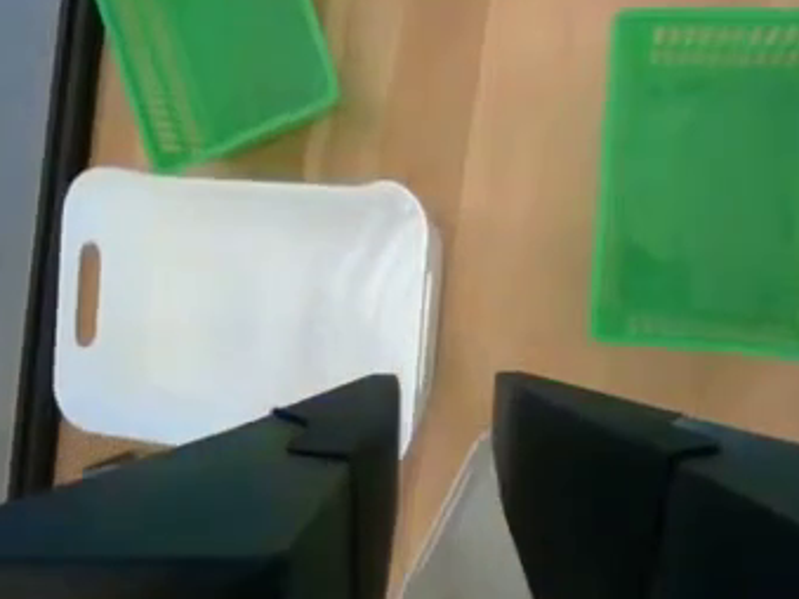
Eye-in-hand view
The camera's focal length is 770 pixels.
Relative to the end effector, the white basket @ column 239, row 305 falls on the left.
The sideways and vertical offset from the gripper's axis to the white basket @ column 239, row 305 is 84 mm to the left and 98 mm down.
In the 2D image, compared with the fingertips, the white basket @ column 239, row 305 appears higher.
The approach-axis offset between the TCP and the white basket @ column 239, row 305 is 295 mm.
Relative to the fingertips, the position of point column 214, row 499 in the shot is lower.
